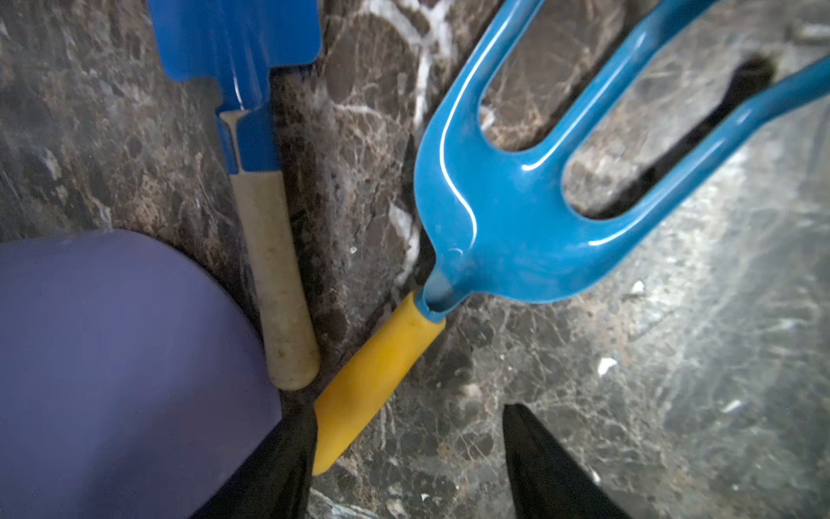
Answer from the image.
Relative to the gripper, how far over to the left or right is the yellow handle at (359, 392), in millimetres? Count right as positive.
=> -20
Ignoring left-right and up-down, how far ahead of the fingers along the gripper's pointing direction is the yellow handle at (359, 392), in millimetres?
=> 19
